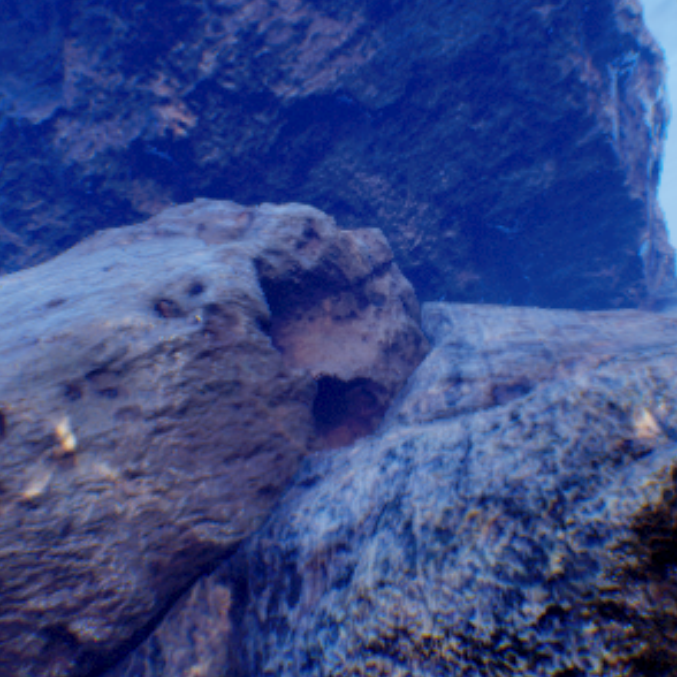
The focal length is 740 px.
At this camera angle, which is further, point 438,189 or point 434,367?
point 438,189

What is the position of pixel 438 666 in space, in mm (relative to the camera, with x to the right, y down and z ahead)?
(265, 818, 1975)

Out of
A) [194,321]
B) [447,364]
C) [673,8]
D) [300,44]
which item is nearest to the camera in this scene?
[194,321]

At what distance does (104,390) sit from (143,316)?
406mm

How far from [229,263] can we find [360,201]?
2.20 m

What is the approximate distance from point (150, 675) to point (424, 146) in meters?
4.30

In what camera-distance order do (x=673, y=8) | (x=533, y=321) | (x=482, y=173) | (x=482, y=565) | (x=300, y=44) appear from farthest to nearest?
(x=673, y=8) → (x=482, y=173) → (x=300, y=44) → (x=533, y=321) → (x=482, y=565)

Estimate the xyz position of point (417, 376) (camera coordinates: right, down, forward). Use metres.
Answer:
(0.48, 0.20, 4.32)

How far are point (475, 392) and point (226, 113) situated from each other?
2.94 meters

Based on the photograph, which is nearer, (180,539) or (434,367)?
(180,539)

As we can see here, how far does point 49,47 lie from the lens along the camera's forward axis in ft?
17.2

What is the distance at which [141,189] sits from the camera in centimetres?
545

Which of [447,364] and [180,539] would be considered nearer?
[180,539]

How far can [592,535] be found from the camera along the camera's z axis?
1.91 metres

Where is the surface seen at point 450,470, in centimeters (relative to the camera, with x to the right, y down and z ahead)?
(38, 42, 248)

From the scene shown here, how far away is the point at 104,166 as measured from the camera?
533cm

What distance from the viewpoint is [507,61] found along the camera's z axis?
18.2ft

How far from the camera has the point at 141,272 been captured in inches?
157

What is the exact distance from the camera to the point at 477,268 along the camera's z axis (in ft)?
21.6

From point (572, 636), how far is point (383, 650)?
505mm

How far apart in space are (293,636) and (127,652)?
888 millimetres

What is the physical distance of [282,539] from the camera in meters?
3.10

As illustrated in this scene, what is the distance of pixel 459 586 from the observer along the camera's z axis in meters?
2.05
